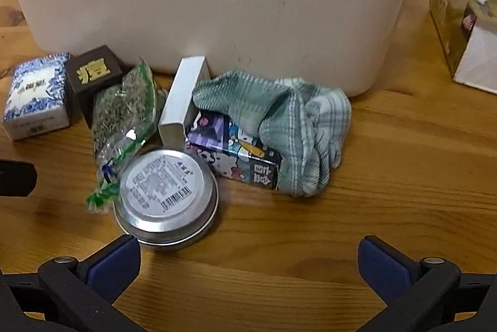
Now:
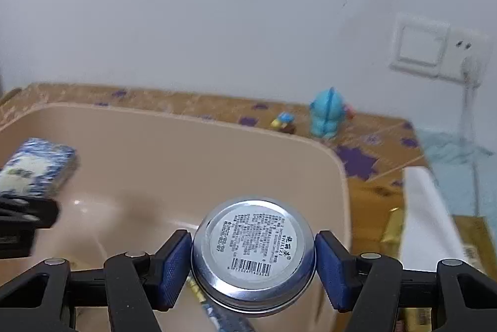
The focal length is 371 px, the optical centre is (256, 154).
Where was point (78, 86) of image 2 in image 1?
out of view
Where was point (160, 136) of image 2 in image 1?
out of view
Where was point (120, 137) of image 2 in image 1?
out of view
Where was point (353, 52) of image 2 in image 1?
out of view
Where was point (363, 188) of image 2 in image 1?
out of view
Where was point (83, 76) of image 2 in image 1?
out of view
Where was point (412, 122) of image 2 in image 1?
out of view
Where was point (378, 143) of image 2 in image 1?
out of view
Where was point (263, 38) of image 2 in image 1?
out of view
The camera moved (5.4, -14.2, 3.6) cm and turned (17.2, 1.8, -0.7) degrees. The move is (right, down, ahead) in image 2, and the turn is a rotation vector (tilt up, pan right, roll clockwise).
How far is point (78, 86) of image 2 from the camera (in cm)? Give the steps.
In image 1: out of view, so can't triangulate
Depth by eye ≈ 63.6 cm
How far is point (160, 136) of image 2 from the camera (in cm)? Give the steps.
In image 1: out of view, so can't triangulate
Depth by eye ≈ 31.8 cm
